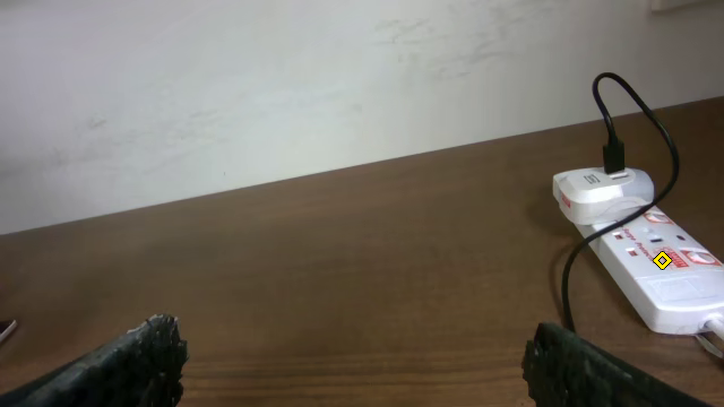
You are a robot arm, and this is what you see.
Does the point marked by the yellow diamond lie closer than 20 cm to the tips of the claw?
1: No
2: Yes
1
